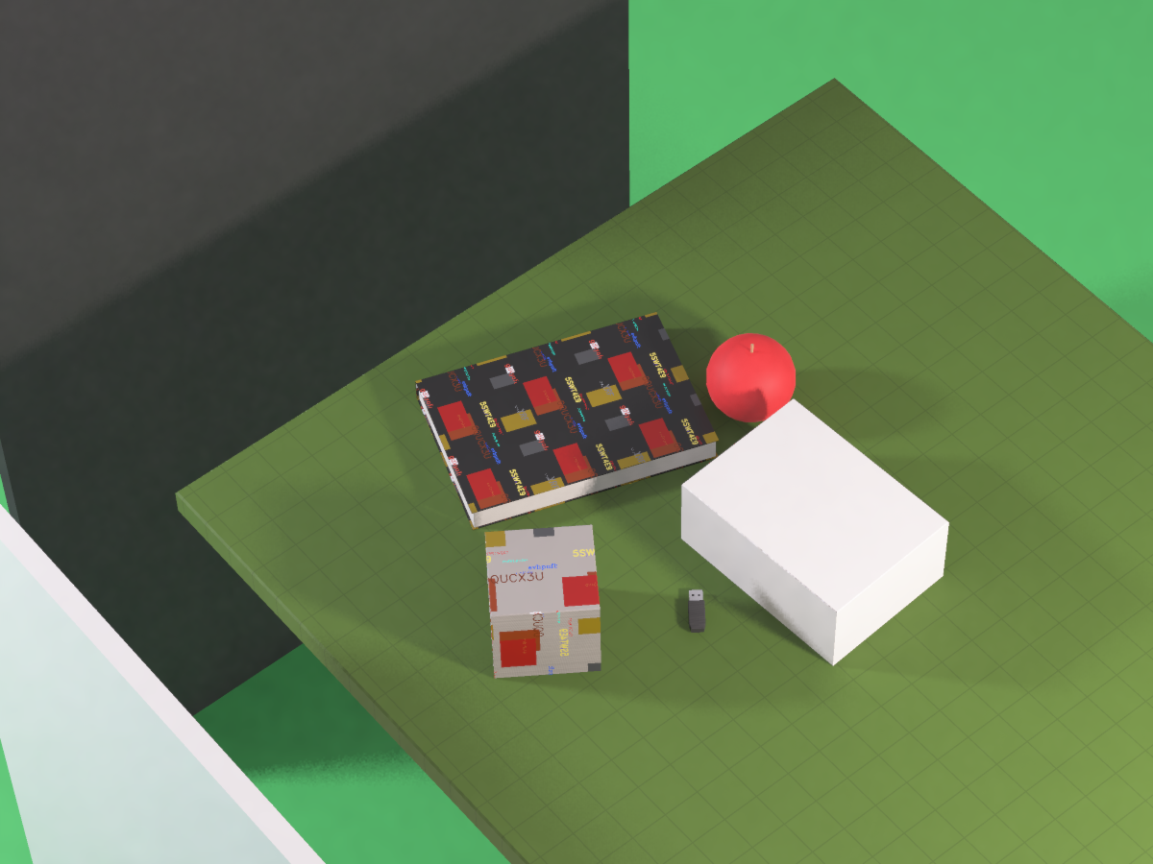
Query: Is the box at [543, 601] more than 0.05 m wide, edge to edge?
1) Yes
2) No
Result: 1)
Query: Give me the direct distance from the plug at [697, 612] to the book at [566, 420].
1) 0.2 m
2) 0.4 m
Result: 1)
Query: Tell me how far into the scene the plug sits, measured from the camera.
1) 1.0 m
2) 1.7 m
3) 3.1 m
Result: 3)
